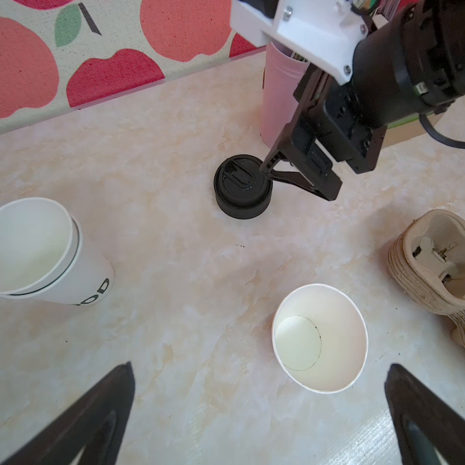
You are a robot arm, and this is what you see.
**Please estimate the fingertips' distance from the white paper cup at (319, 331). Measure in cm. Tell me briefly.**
I'd put it at 26.5 centimeters.

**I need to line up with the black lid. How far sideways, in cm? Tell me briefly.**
2.5 centimeters left.

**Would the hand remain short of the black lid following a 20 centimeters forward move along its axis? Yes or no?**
Yes.

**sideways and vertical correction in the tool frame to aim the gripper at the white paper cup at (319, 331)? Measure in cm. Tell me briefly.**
You'd move 7.9 centimeters right and 17.6 centimeters down.

